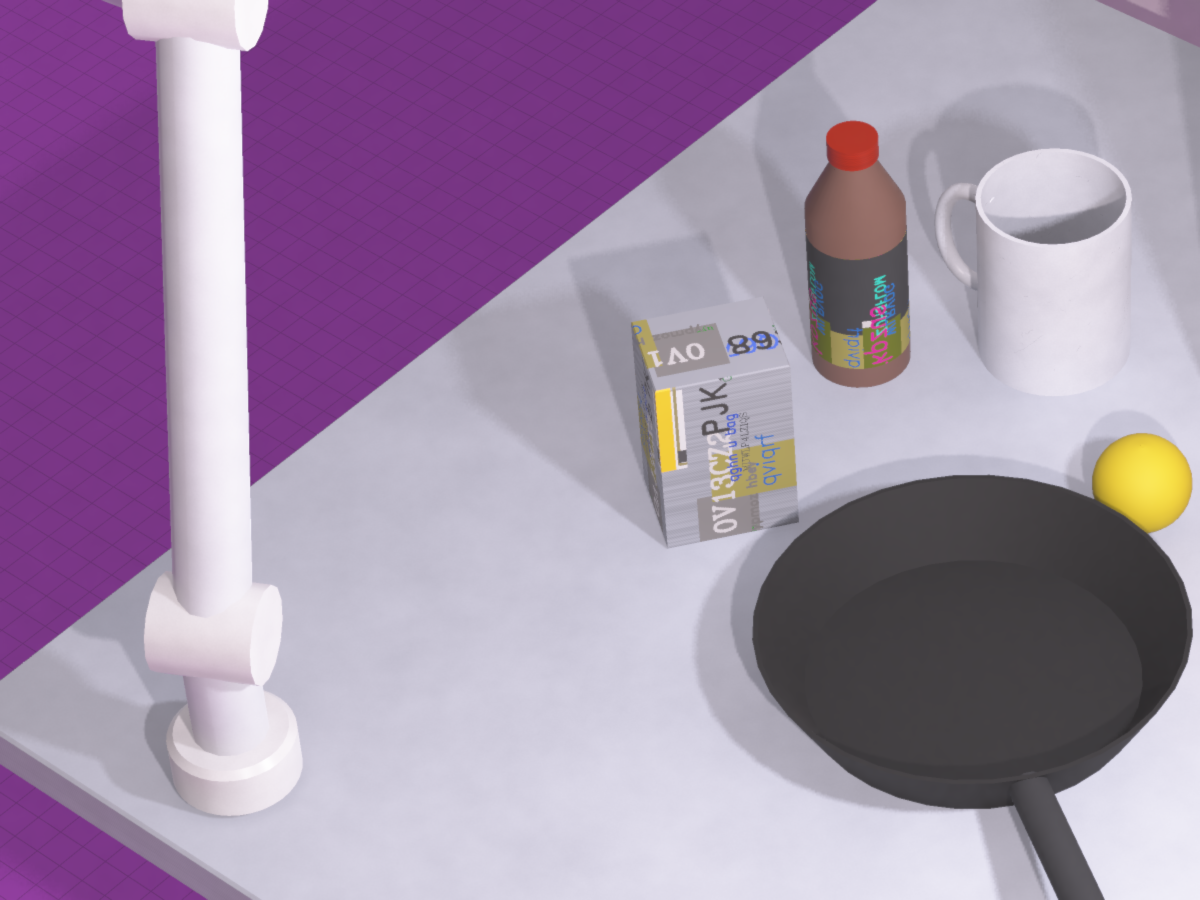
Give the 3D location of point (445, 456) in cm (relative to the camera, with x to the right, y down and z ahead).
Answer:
(-9.1, 0.4, 283.2)

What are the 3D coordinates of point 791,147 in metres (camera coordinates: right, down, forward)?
(0.120, -0.189, 3.021)

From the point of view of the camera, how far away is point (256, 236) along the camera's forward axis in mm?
4308

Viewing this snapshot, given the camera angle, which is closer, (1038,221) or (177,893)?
(1038,221)

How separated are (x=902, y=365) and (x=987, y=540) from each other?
16.8cm

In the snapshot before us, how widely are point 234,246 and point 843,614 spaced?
0.45 meters

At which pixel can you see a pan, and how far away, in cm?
[976,646], 268.0 cm

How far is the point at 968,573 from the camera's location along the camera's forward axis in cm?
272.4

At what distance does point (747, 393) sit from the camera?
8.840ft

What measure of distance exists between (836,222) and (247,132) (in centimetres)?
171.6

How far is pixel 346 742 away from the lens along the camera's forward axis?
2665mm

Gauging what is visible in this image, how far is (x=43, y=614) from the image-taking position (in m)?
3.97

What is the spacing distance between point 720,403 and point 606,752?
20.8 cm

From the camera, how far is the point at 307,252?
168.78 inches

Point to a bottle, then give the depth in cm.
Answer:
[857, 263], 278.6 cm

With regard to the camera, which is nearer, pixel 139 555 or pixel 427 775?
pixel 427 775

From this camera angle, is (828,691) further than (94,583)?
No

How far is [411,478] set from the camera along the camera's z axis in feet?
9.25

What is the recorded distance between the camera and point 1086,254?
2764mm
